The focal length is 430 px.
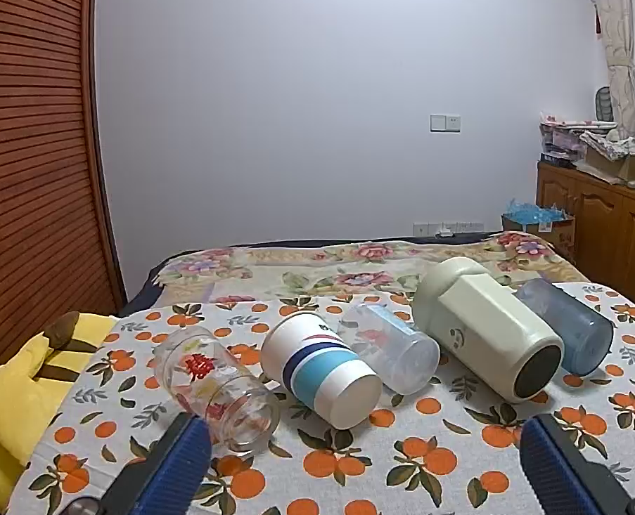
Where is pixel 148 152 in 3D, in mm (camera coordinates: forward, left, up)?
(2140, 909, 568)

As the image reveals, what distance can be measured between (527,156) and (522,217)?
0.502m

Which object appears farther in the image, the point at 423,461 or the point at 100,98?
the point at 100,98

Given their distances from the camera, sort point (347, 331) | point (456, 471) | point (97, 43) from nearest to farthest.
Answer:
point (456, 471)
point (347, 331)
point (97, 43)

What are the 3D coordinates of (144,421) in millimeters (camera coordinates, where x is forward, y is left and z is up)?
(326, 150, -133)

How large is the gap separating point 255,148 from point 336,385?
6.622 ft

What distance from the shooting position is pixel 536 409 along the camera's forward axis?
31.0 cm

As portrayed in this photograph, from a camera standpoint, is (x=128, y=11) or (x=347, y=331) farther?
(x=128, y=11)

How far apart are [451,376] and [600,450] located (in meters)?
0.152

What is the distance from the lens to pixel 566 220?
1.880 m

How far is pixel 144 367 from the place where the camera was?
16.00 inches

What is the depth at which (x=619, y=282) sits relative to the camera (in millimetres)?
1545

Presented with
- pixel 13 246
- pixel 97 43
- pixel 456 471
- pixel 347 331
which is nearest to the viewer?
pixel 456 471

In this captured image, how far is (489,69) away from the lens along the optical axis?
2080mm

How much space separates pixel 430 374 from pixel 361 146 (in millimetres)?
1975

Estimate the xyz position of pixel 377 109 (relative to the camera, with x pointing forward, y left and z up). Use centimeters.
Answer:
(213.9, -29.3, 77.5)

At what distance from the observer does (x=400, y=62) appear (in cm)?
206.0

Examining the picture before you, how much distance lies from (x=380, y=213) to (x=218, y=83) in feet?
3.651

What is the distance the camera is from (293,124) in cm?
214.5

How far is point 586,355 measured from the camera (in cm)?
32.8

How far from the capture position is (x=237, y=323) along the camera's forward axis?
0.486 m

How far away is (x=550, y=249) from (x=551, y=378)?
1209 millimetres
